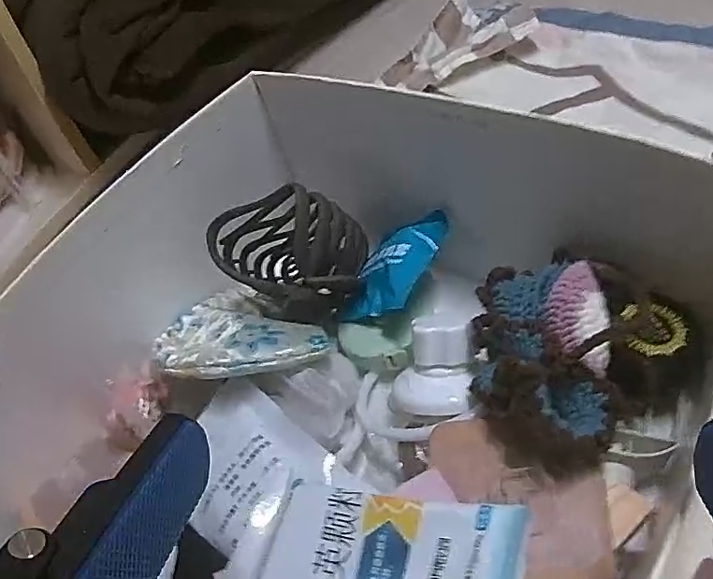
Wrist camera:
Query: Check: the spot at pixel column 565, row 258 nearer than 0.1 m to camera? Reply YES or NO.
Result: NO
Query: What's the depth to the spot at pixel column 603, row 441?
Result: 0.173 m
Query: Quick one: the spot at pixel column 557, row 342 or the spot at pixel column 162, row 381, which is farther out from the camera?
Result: the spot at pixel column 162, row 381
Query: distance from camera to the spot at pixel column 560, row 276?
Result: 0.219 m
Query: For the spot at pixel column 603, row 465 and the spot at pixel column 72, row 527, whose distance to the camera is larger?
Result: the spot at pixel column 603, row 465
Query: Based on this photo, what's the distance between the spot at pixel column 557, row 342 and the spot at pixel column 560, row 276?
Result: 0.032 m
